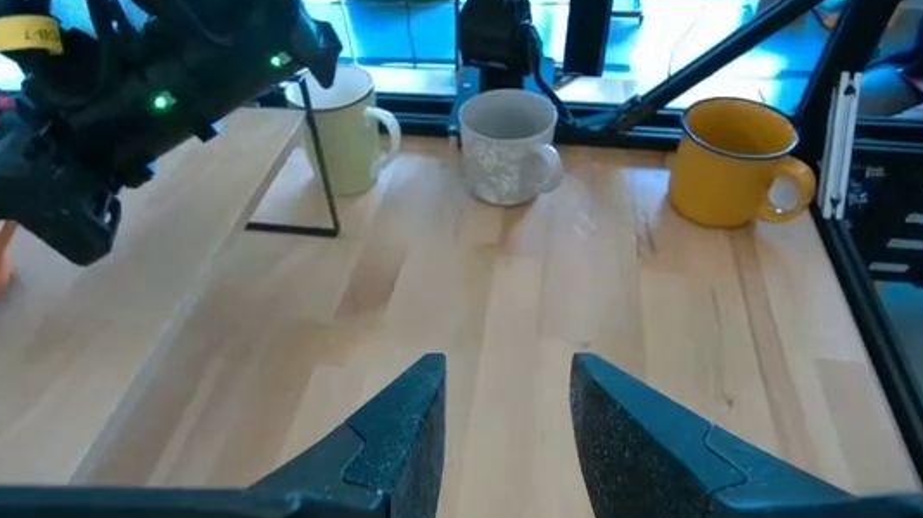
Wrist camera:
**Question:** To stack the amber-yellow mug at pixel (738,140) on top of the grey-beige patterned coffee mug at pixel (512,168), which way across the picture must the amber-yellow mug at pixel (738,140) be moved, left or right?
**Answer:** Left.

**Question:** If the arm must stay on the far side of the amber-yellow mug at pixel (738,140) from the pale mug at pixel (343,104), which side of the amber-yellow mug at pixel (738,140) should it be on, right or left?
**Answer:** Right.

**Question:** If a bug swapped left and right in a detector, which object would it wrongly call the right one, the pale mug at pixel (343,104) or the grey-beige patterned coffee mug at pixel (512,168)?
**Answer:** The pale mug.

